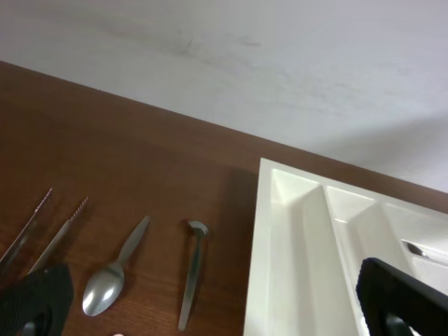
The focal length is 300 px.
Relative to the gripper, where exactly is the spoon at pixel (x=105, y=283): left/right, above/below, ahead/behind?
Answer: 9.4 cm left, 12.7 cm down and 11.6 cm forward.
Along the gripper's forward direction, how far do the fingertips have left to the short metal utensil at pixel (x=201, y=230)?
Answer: 21.4 cm more.
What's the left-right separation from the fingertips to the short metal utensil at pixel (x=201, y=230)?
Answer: Approximately 1.9 cm left.
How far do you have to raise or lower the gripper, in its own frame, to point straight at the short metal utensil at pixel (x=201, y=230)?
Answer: It's 14.7 cm down.
